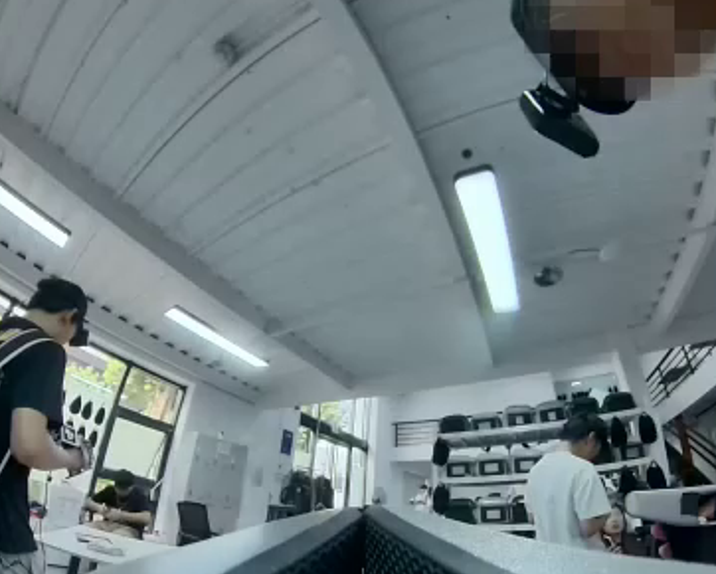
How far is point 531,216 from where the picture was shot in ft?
6.16

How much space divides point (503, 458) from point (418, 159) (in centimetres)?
257.4

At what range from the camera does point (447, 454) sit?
2.47 metres

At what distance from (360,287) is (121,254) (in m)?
2.24

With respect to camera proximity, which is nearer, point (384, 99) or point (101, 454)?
point (384, 99)

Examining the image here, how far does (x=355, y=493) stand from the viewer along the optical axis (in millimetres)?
5505

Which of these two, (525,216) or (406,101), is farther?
(525,216)

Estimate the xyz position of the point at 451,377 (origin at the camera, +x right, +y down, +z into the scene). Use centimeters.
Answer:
(116.4, 108.1, 344.0)

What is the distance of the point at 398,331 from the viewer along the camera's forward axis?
10.037ft

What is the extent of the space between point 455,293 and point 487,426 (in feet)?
4.51

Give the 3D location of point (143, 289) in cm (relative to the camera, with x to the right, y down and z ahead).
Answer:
(-225.4, -5.8, 281.6)

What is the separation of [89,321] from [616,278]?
5556mm

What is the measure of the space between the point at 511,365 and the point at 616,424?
1.34 meters

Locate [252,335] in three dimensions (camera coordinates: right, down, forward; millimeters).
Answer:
(-1266, 548, 3427)

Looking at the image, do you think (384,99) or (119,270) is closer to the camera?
(384,99)

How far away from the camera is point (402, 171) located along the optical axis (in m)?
1.78

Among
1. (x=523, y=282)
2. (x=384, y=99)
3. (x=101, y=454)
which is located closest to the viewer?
(x=384, y=99)

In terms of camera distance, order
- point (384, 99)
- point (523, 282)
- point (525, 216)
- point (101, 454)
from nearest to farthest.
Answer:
point (384, 99)
point (525, 216)
point (523, 282)
point (101, 454)

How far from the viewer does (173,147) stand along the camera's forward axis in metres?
1.71

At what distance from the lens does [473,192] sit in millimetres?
1463

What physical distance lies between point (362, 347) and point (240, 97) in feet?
8.68

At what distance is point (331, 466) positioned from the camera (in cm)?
553.8

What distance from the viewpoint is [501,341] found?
3.04m
